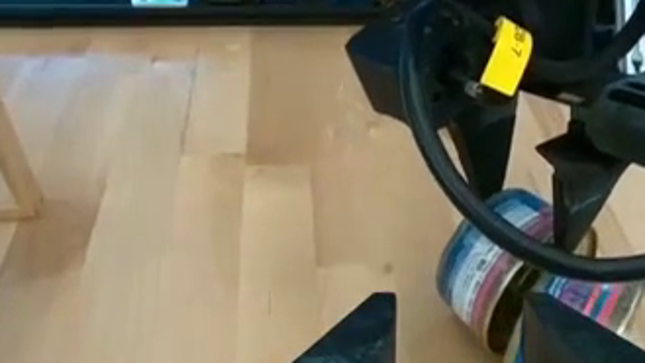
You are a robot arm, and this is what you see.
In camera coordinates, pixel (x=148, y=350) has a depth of 0.352 meters.
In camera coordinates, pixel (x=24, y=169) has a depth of 0.416 meters.
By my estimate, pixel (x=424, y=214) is 0.426 meters from the camera.
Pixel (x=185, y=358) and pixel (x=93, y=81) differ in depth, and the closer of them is pixel (x=185, y=358).
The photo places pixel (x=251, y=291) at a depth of 0.380 meters.
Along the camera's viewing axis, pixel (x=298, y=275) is 0.388 meters out.
